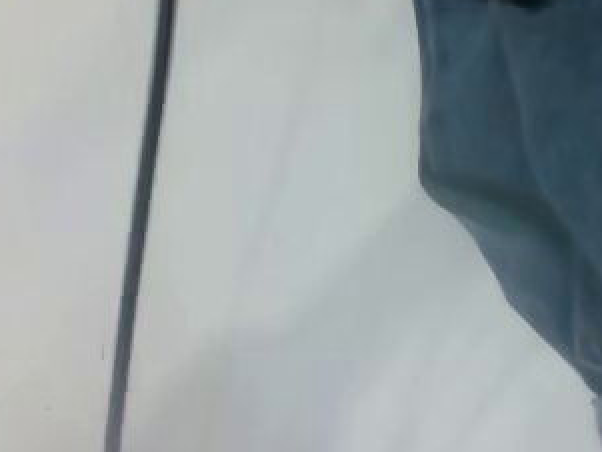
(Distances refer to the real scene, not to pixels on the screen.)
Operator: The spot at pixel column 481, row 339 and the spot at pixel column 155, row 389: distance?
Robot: 0.183 m
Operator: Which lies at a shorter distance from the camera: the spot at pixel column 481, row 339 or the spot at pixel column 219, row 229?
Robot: the spot at pixel column 481, row 339
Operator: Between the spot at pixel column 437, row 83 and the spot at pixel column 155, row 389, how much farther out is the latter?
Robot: 0.107 m
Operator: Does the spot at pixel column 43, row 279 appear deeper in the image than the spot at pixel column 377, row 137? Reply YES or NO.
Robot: YES
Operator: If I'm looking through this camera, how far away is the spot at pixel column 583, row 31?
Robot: 0.376 m
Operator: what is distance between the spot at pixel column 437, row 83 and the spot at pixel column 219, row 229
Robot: 0.137 m
